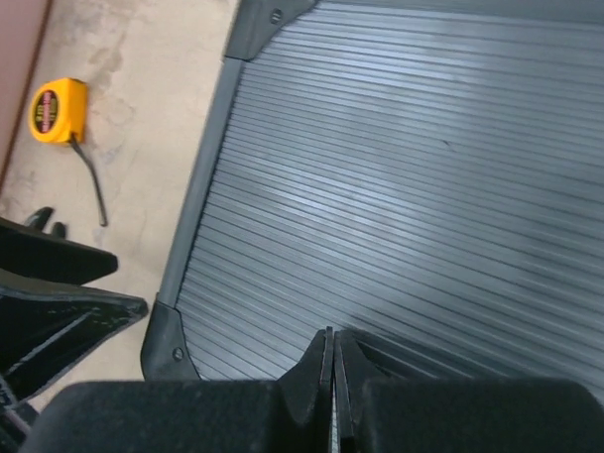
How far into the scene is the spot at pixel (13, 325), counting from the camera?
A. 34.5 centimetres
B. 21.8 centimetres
B
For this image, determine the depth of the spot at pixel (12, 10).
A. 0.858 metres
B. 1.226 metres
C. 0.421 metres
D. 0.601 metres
C
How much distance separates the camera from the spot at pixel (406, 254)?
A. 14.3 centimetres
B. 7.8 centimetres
A
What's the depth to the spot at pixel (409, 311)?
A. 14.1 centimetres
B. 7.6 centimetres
A
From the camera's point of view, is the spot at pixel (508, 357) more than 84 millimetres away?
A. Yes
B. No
A
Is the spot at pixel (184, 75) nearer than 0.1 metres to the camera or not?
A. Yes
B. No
B
